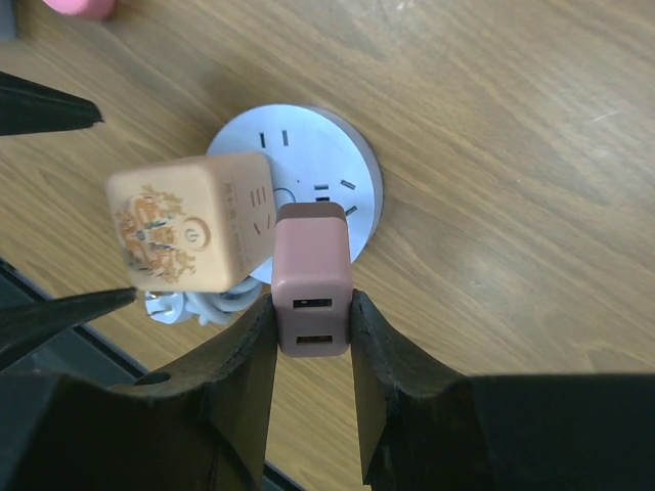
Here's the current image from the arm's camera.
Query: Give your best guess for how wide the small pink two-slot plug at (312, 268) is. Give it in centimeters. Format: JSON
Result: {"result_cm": 2.5}
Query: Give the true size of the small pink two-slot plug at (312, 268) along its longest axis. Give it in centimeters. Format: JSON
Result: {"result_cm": 5.6}
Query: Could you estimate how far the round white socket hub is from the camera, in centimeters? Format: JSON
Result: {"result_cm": 20.5}
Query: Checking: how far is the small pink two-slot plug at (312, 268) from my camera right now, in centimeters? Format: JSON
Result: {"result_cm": 12.7}
